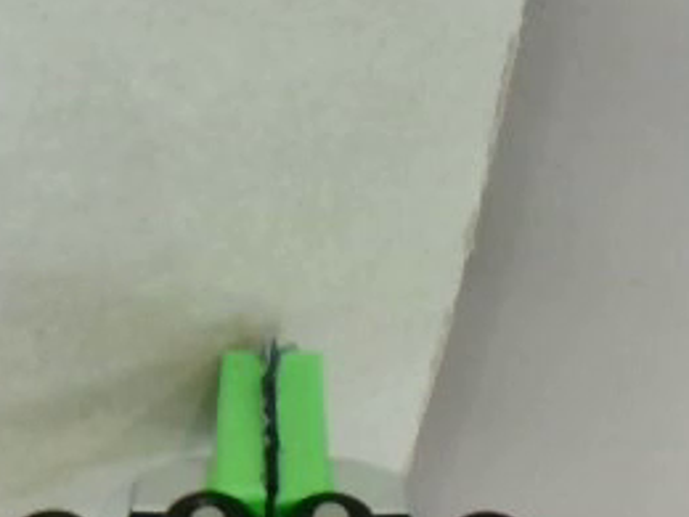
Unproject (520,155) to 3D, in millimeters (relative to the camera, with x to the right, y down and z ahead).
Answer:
(40, -22, 208)

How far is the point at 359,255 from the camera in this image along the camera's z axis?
0.145 metres

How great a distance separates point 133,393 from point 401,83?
0.062 meters

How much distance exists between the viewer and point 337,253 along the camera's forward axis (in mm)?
143

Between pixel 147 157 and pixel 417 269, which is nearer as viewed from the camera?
pixel 147 157

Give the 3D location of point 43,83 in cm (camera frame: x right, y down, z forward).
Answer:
(-3.8, -2.2, 11.5)

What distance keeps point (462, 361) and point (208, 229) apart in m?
0.112

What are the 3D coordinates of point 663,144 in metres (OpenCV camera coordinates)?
(0.074, -0.024, 0.208)

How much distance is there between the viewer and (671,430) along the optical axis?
0.800ft

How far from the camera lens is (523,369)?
0.232 metres

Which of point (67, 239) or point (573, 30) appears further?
point (573, 30)

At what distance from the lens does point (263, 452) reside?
4.80 inches

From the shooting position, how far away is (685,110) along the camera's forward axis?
0.205 m

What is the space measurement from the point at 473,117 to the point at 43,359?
73 millimetres

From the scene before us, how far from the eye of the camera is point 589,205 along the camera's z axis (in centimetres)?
21.4

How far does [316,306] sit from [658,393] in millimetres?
129

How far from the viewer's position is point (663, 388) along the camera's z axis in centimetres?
23.7

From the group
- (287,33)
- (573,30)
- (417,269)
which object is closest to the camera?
(287,33)

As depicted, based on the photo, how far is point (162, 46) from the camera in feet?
0.389

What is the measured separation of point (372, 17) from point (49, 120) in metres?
0.046

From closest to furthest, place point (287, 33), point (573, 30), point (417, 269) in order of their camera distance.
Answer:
point (287, 33)
point (417, 269)
point (573, 30)

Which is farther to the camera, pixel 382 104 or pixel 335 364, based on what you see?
pixel 335 364
